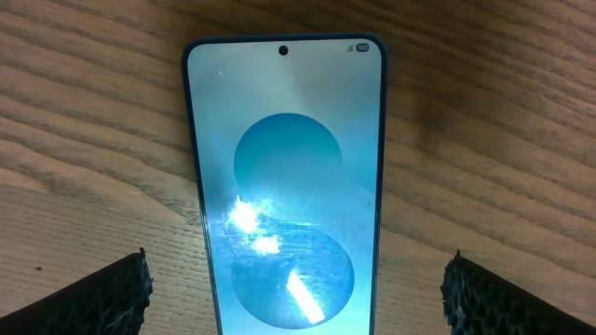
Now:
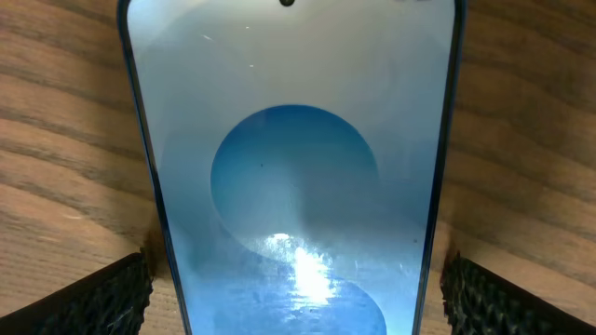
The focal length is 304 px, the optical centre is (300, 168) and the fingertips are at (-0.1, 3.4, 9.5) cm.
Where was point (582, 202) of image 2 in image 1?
[483, 178]
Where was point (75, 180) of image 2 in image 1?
[138, 166]
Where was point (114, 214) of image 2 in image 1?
[163, 190]
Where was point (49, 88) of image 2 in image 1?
[128, 104]
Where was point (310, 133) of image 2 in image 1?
[297, 132]
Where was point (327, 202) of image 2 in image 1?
[309, 178]
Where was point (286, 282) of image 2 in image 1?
[282, 235]
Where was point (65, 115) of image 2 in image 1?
[138, 122]
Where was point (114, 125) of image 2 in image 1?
[168, 127]
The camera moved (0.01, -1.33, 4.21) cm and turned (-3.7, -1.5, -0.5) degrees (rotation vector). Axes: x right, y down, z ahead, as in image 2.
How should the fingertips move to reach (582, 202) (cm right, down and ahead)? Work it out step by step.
In image 1: (483, 178)
Lens distortion: small
With the camera's turn undone = (483, 178) rotated by (3.7, 1.5, 0.5) degrees = (494, 160)
Disparity in x = 494 - 582 = -88 px
Pixels from centre = 494 - 300 = 194 px
Depth = (focal length * move right - pixels from centre * move ahead) / disparity = (304 * 0.01 - 194 * 4.21) / (-88) = (3.04 - 816.74) / (-88) = -813.7 / (-88) = 9.2 cm
Right of the camera = (x - centre x) * depth / focal length = (582 - 300) * 9.2 / 304 = 8.5 cm
Down from the camera = (y - centre y) * depth / focal length = (202 - 168) * 9.2 / 304 = 1.0 cm
From the fingertips = (right, down, depth) - fingertips = (8.5, 1.0, 9.2) - (-0.1, 3.4, 9.5) = (8.6, -2.4, -0.3) cm
Between the fingers? no
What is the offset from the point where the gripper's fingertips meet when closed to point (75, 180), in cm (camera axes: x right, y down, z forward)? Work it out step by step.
In image 1: (138, 166)
Lens distortion: small
With the camera's turn undone = (138, 166) rotated by (3.7, 1.5, 0.5) degrees = (148, 145)
Disparity in x = 148 - 75 = 73 px
Pixels from centre = 148 - 300 = -152 px
Depth = (focal length * move right - pixels from centre * move ahead) / disparity = (304 * 0.01 - (-152) * 4.21) / 73 = (3.04 - (-639.92)) / 73 = 642.96 / 73 = 8.8 cm
Right of the camera = (x - centre x) * depth / focal length = (75 - 300) * 8.8 / 304 = -6.5 cm
Down from the camera = (y - centre y) * depth / focal length = (180 - 168) * 8.8 / 304 = 0.3 cm
From the fingertips = (right, down, depth) - fingertips = (-6.5, 0.3, 8.8) - (-0.1, 3.4, 9.5) = (-6.4, -3.1, -0.7) cm
Between the fingers? no
